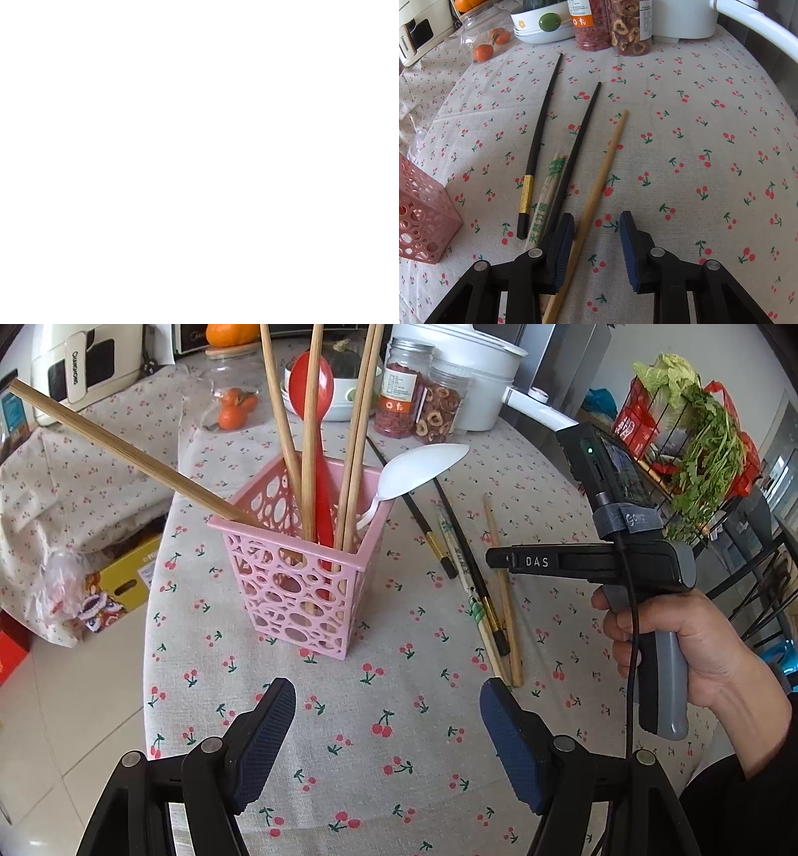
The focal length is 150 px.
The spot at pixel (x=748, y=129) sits fourteen centimetres from the camera.
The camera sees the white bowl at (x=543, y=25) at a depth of nineteen centimetres.
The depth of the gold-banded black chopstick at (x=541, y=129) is seventeen centimetres.
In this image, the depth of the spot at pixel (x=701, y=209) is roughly twelve centimetres.
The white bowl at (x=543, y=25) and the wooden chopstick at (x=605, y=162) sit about twenty-one centimetres from each other.
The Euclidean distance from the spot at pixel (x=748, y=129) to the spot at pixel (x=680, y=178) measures eleven centimetres.
